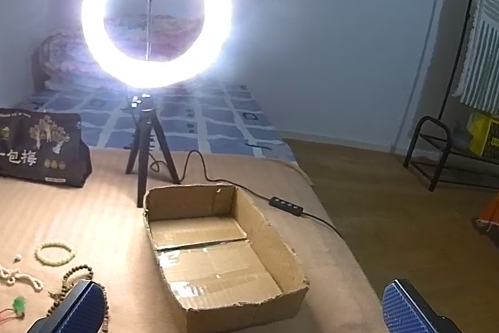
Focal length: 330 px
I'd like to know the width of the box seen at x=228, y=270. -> That'd be about 18.0 cm.
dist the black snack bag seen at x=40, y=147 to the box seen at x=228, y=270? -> They're about 44.4 cm apart.
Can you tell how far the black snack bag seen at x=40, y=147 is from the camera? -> Somewhere near 56.9 cm.
